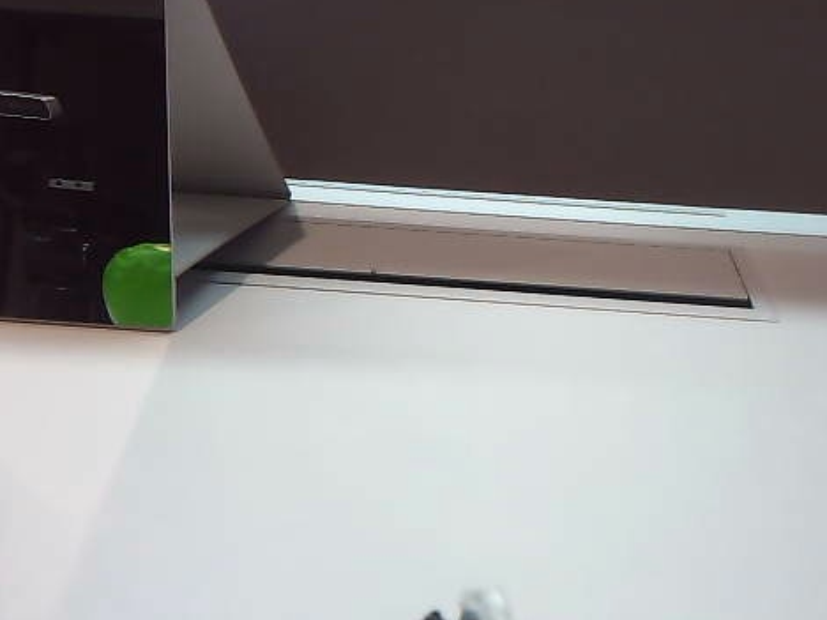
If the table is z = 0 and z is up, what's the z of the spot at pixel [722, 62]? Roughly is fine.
131 millimetres
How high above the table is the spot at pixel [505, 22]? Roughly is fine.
149 millimetres
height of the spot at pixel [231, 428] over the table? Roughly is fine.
0 millimetres
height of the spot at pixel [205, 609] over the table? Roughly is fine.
0 millimetres
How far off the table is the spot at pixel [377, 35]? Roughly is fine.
134 millimetres
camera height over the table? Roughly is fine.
234 millimetres
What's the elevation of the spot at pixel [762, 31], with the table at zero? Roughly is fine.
154 millimetres
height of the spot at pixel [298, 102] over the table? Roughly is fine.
82 millimetres
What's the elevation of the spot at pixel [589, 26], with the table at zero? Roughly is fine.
150 millimetres
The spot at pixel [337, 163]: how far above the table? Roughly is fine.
35 millimetres
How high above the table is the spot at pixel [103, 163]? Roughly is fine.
87 millimetres
